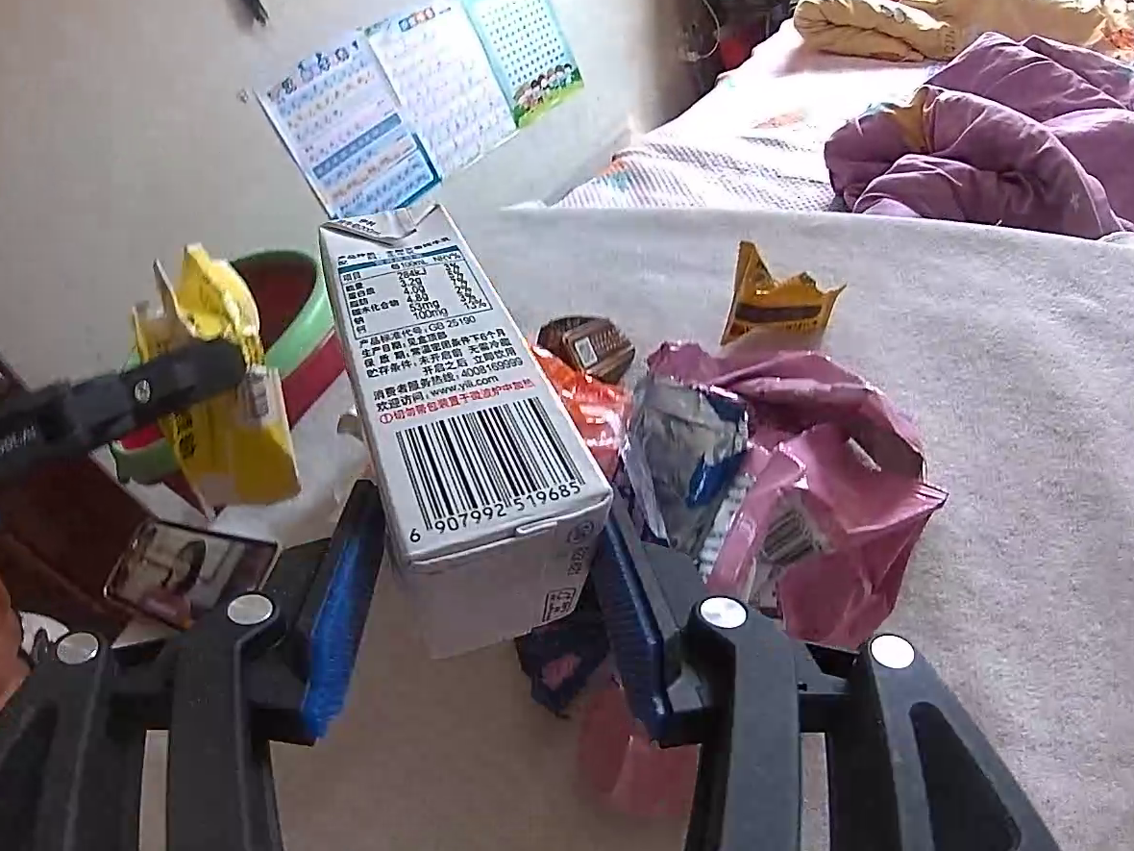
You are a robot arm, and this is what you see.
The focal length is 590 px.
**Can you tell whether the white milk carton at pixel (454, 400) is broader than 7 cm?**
no

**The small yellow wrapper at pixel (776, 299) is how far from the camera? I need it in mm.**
261 mm

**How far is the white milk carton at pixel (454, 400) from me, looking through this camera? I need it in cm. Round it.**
11 cm

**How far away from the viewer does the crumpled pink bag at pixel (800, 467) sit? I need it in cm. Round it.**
16 cm

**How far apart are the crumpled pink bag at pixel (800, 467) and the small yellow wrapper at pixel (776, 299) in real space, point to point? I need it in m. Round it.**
0.12 m

